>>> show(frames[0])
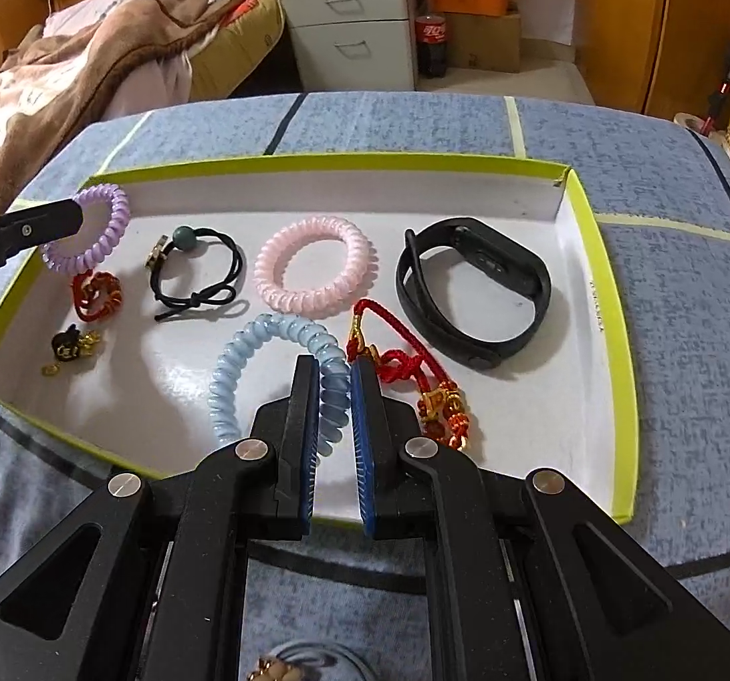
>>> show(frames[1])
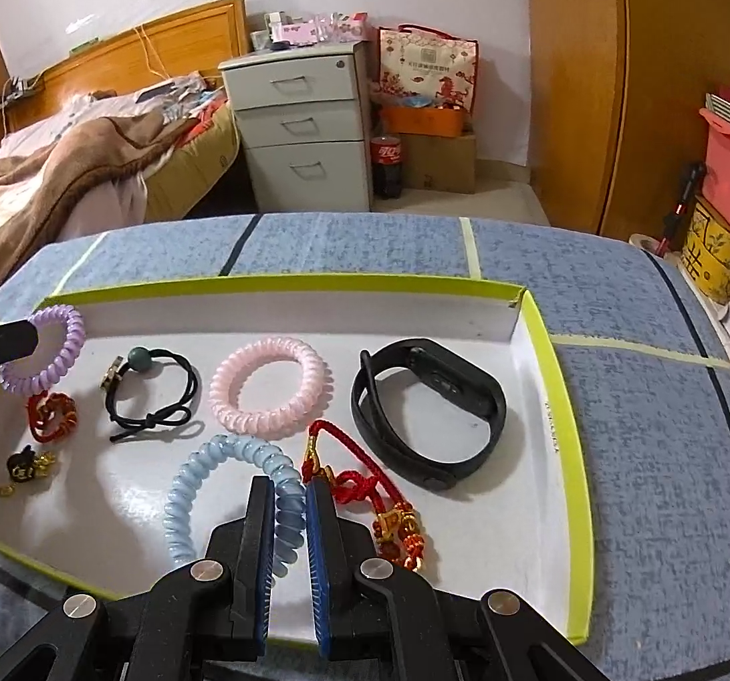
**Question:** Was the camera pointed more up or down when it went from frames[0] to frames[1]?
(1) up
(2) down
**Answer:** (1) up

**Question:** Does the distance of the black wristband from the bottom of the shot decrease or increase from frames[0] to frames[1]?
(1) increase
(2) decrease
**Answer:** (2) decrease

